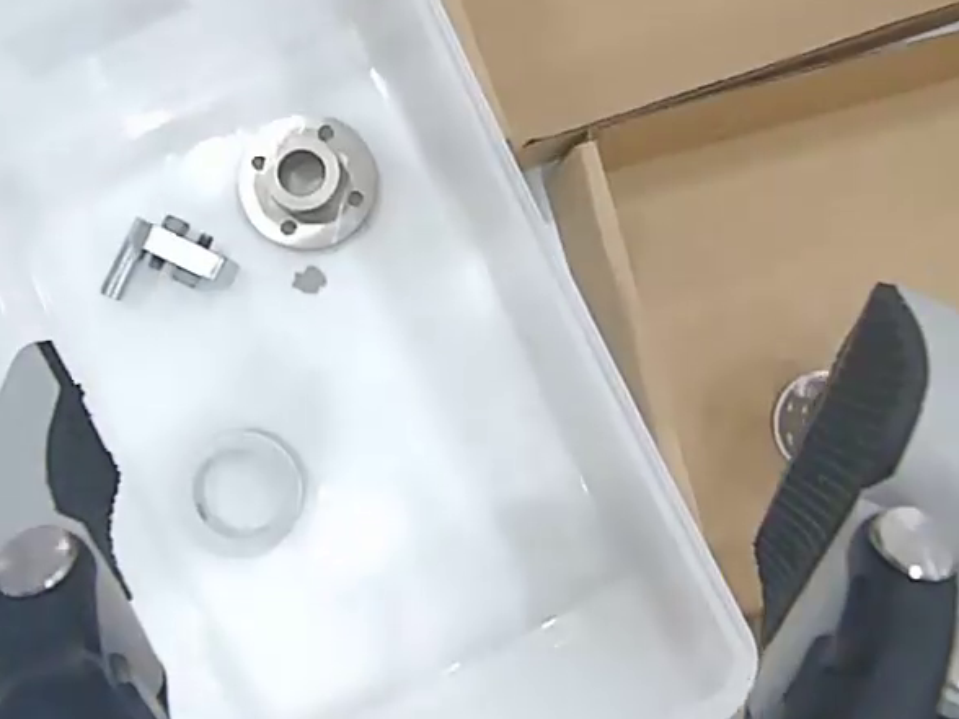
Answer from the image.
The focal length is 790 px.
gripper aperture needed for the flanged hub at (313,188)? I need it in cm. 5.7 cm
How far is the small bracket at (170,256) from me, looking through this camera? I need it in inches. 12.5 in
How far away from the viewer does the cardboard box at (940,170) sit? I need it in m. 0.354 m
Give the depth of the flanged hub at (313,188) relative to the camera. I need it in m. 0.329 m
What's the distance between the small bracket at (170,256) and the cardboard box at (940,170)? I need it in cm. 33.8 cm
